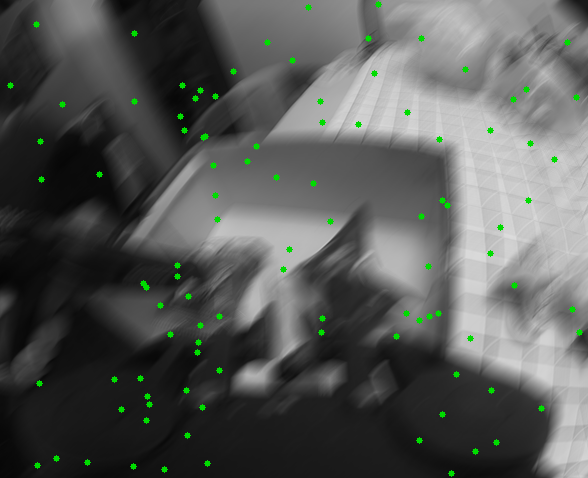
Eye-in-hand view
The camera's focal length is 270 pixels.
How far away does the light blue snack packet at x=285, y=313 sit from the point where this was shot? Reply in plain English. The light blue snack packet at x=285, y=313 sits about 13.6 cm away.
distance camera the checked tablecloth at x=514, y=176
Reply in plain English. About 28.2 cm.
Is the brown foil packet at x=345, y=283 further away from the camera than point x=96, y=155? No.
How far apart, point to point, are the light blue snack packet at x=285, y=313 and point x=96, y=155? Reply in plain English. About 166.7 cm.
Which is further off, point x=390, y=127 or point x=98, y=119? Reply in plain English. Point x=98, y=119, by depth.
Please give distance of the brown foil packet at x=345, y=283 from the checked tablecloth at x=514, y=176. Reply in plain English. About 32.1 cm.
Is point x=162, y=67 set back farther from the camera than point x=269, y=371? Yes.
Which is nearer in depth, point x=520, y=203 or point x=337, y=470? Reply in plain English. Point x=337, y=470 sits closer.
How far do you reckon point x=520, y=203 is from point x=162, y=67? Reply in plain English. About 361.1 cm, straight-line.
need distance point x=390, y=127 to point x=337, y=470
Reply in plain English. 47.8 cm or so.
